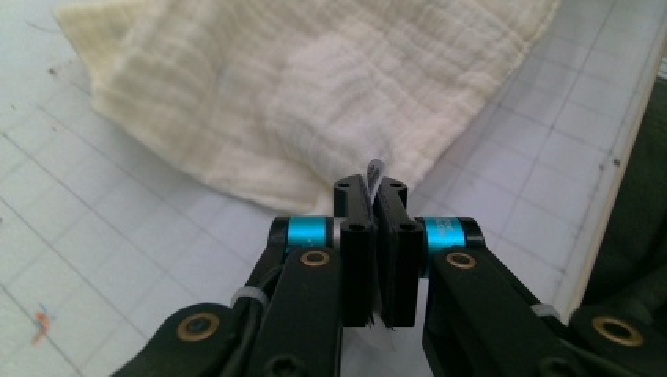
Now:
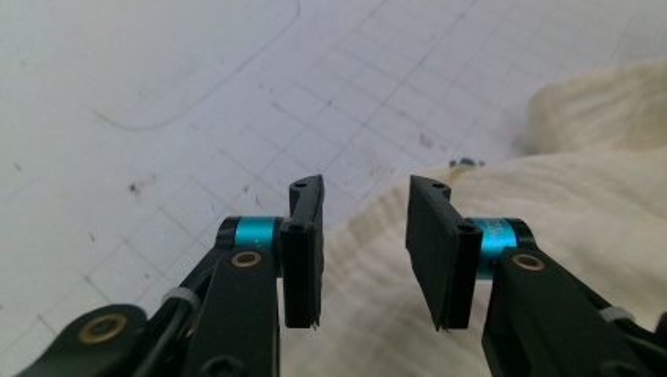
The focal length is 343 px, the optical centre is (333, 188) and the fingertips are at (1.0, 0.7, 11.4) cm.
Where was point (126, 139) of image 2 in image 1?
[50, 38]
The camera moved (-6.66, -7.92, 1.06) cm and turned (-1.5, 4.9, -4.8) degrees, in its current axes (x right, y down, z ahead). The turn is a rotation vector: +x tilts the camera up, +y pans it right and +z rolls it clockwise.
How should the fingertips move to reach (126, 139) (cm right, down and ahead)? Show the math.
In image 1: (50, 38)
Lens distortion: small
Without the rotation = (50, 38) rotated by (1.5, -4.9, 4.8) degrees = (8, -12)
Disparity in y = -12 - 139 = -151 px
Pixels from centre = -12 - 188 = -200 px
Depth = (focal length · move down - pixels from centre · move ahead) / disparity = (343 · (-7.92) - (-200) · 1.06) / (-151) = (-2716.56 - (-212)) / (-151) = -2504.56 / (-151) = 16.6 cm
Right of the camera = (x - centre x) · depth / focal length = (126 - 333) · 16.6 / 343 = -10.0 cm
Down from the camera = (y - centre y) · depth / focal length = (139 - 188) · 16.6 / 343 = -2.4 cm
Offset = (right, down, depth) - fingertips = (-10.0, -2.4, 16.6) - (1.0, 0.7, 11.4) = (-11.0, -3.1, 5.2) cm
Is that point where the fingertips would close? no
